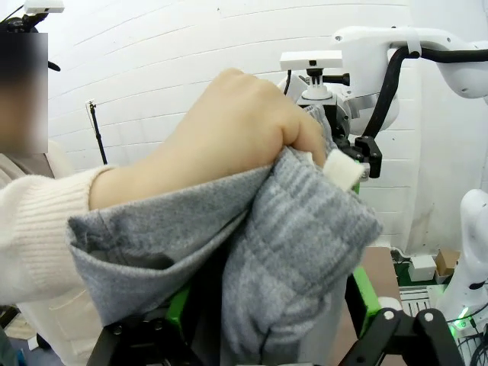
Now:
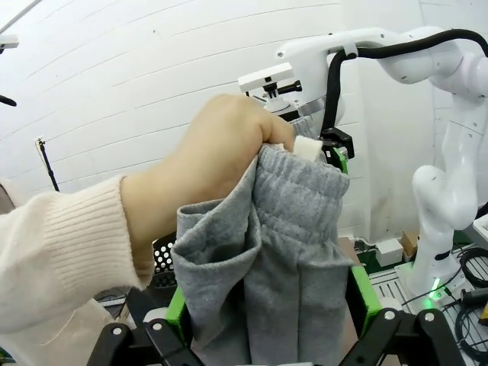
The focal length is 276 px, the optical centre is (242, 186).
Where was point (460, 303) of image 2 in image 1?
[481, 337]
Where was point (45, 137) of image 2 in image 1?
[96, 101]
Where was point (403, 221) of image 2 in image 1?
[441, 239]
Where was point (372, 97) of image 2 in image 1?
[431, 107]
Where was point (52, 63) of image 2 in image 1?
[110, 29]
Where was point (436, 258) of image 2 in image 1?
[470, 286]
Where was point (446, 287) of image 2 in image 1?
[472, 317]
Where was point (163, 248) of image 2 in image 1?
hidden
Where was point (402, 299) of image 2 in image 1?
hidden
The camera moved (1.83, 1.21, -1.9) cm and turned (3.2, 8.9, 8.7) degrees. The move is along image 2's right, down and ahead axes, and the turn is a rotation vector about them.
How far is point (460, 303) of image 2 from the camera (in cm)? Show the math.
Match in image 1: (481, 337)
Lens distortion: too large to triangulate
Depth ≈ 61.1 cm
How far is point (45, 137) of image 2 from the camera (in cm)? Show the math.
Match in image 1: (96, 101)
Lens distortion: too large to triangulate
Depth ≈ 178.7 cm
